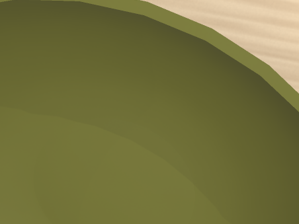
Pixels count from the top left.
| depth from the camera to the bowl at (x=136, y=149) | 15 cm. |
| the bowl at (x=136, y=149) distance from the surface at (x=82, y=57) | 4 cm. |
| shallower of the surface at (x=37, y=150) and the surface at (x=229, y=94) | The surface at (x=229, y=94). |
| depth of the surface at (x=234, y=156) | 14 cm. |
